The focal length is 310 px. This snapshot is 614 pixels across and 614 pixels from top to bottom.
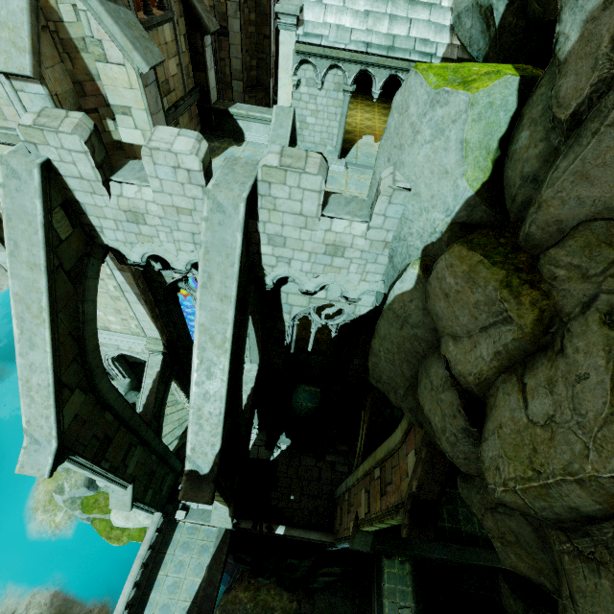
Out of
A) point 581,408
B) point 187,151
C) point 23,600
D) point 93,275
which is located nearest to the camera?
point 581,408

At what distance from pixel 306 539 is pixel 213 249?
56.6 feet

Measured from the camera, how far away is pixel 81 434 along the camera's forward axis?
893cm

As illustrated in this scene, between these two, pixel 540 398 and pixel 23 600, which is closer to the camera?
pixel 540 398

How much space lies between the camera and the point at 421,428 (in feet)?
26.1

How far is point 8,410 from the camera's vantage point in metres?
31.9

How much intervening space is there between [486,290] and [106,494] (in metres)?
31.7

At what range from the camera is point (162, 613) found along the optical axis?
46.6ft

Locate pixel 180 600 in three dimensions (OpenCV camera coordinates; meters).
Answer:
(-5.98, 13.90, 14.56)

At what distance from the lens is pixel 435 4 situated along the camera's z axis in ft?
30.1

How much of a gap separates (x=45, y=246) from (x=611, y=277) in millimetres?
9771

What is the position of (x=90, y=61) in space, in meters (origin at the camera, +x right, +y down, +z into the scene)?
(-4.70, -5.32, 6.67)

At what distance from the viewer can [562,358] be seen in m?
3.90

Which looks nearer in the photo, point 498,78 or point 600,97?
point 600,97

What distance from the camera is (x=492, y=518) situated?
5.29 metres

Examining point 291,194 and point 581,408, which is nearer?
point 581,408

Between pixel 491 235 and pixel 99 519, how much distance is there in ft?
109

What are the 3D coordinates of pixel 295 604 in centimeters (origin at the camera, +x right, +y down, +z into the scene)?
(-93, 2303, 2373)

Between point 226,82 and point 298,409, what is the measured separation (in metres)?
20.8

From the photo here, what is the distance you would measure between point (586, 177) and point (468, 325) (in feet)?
8.13

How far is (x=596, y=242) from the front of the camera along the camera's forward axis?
3.76 metres

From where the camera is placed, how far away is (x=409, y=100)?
5.39m

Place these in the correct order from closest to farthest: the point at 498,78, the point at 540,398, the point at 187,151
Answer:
1. the point at 540,398
2. the point at 498,78
3. the point at 187,151
